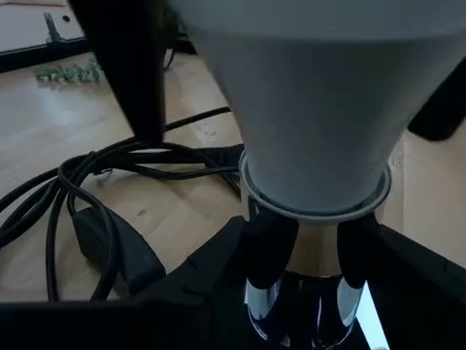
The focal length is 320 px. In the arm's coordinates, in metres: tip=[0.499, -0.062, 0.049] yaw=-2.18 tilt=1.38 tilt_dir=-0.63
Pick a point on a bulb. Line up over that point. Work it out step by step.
Bulb: at (323, 97)
Where the gripper would land: (289, 319)
Offset right in the picture ≈ -0.009 m, after correcting for the viewing angle (in raw pixels, the point is right of the landing spot)
Offset up in the picture ≈ -0.034 m, after correcting for the viewing angle (in raw pixels, the point is above the landing spot)
Picture right, in the arm's axes = (cos(yaw), sin(yaw)) = (cos(-2.18), sin(-2.18)) = (-0.572, -0.820)
Picture up, in the arm's axes = (-sin(yaw), cos(yaw)) = (0.820, -0.572)
Move = offset right * picture right + offset up * picture up = -0.009 * (-0.572, -0.820) + (-0.034) * (0.820, -0.572) = (-0.023, 0.027) m
Goal = tip + move = (0.499, -0.062) + (-0.023, 0.027) = (0.476, -0.035) m
Length of the move = sqrt((-0.023)^2 + 0.027^2) = 0.035 m
Lined up before the move (within 0.02 m)? 0.035 >= 0.02, so no
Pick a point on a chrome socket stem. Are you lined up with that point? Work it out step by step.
Chrome socket stem: at (298, 282)
Where the gripper would land: (289, 319)
Offset right in the picture ≈ -0.004 m
Offset up in the picture ≈ -0.022 m, after correcting for the viewing angle (in raw pixels, the point is above the landing spot)
Picture right, in the arm's axes = (cos(yaw), sin(yaw)) = (cos(-2.18), sin(-2.18)) = (-0.572, -0.820)
Picture up, in the arm's axes = (-sin(yaw), cos(yaw)) = (0.820, -0.572)
Move = offset right * picture right + offset up * picture up = -0.004 * (-0.572, -0.820) + (-0.022) * (0.820, -0.572) = (-0.016, 0.016) m
Goal = tip + move = (0.499, -0.062) + (-0.016, 0.016) = (0.483, -0.046) m
Length of the move = sqrt((-0.016)^2 + 0.016^2) = 0.023 m
Lined up (within 0.02 m)? 0.023 >= 0.02, so no
